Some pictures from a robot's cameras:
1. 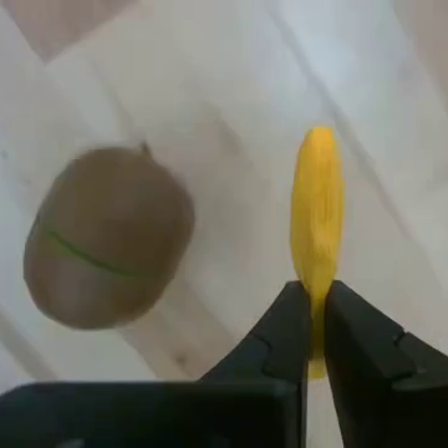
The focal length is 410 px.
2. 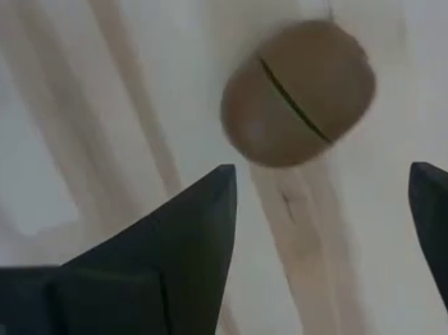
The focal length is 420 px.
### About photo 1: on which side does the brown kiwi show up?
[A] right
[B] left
B

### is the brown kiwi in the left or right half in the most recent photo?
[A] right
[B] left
A

